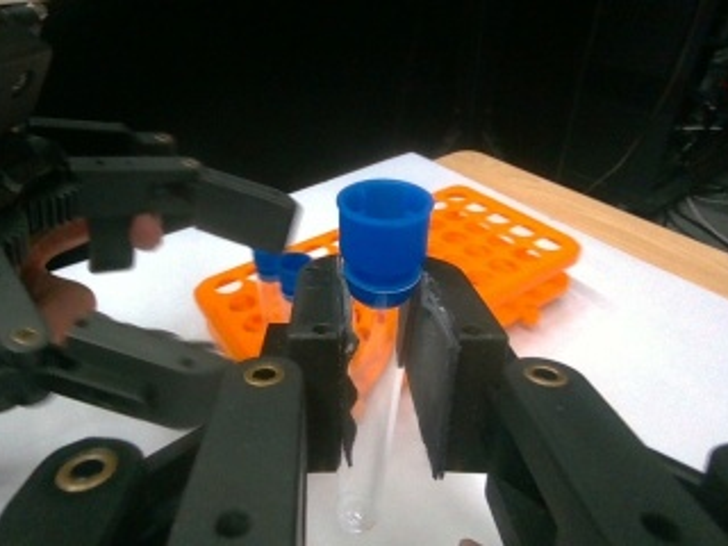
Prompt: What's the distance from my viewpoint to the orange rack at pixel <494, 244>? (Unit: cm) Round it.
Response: 36 cm

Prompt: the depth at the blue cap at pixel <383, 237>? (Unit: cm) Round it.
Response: 7 cm

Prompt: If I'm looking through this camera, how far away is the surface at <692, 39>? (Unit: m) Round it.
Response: 1.21 m

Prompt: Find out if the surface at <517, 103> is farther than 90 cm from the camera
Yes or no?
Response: Yes

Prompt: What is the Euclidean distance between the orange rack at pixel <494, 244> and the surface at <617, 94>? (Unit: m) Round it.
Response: 1.22 m

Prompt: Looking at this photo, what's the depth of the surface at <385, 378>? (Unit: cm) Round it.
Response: 9 cm

